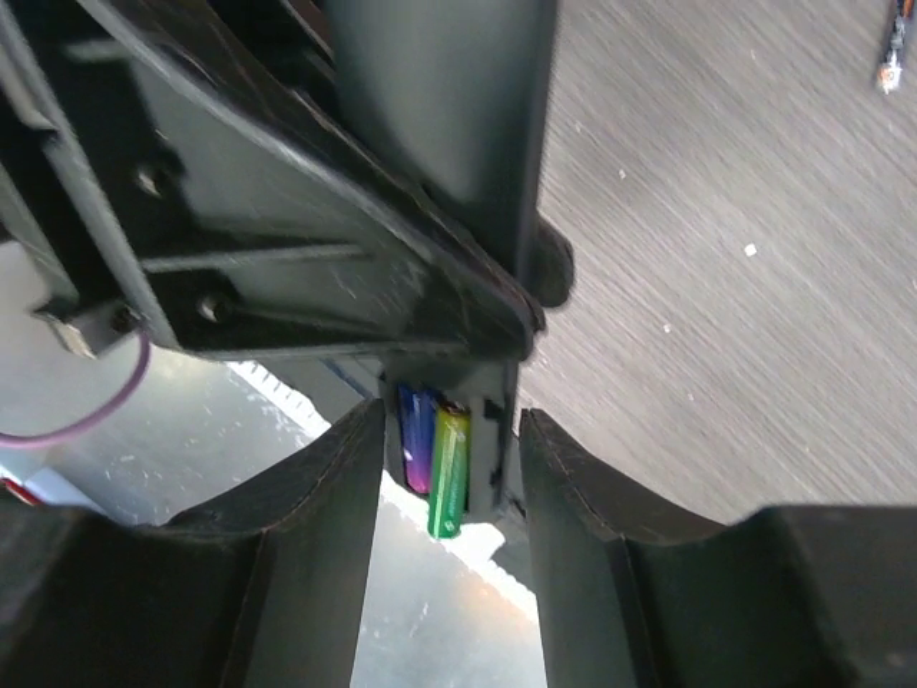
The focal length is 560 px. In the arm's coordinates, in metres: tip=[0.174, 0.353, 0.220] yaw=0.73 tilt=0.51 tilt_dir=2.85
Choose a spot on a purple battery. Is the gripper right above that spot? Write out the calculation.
Purple battery: pixel (413, 435)
Going straight down, the gripper lands at: (450, 411)
Error right in the image ≈ -0.009 m
Error up in the image ≈ -0.005 m
Image right, in the arm's axes = (cos(yaw), sin(yaw)) = (cos(0.73), sin(0.73)) = (0.745, 0.667)
Image up, in the arm's axes = (-sin(yaw), cos(yaw)) = (-0.667, 0.745)
Move = error right × image right + error up × image up = -0.009 × (0.745, 0.667) + (-0.005) × (-0.667, 0.745) = (-0.003, -0.010) m
Target = tip + move = (0.174, 0.353) + (-0.003, -0.010) = (0.171, 0.343) m
Distance to move = √((-0.003)² + (-0.010)²) = 0.010 m
Lined up (within 0.02 m)? 0.010 < 0.02, so yes
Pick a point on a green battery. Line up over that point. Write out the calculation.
Green battery: pixel (447, 480)
Going straight down, the gripper lands at: (450, 411)
Error right in the image ≈ 0.002 m
Error up in the image ≈ -0.018 m
Image right, in the arm's axes = (cos(yaw), sin(yaw)) = (cos(0.73), sin(0.73)) = (0.745, 0.667)
Image up, in the arm's axes = (-sin(yaw), cos(yaw)) = (-0.667, 0.745)
Move = error right × image right + error up × image up = 0.002 × (0.745, 0.667) + (-0.018) × (-0.667, 0.745) = (0.013, -0.012) m
Target = tip + move = (0.174, 0.353) + (0.013, -0.012) = (0.187, 0.341) m
Distance to move = √(0.013² + (-0.012)²) = 0.018 m
Lined up already (within 0.02 m)? 0.018 < 0.02, so yes
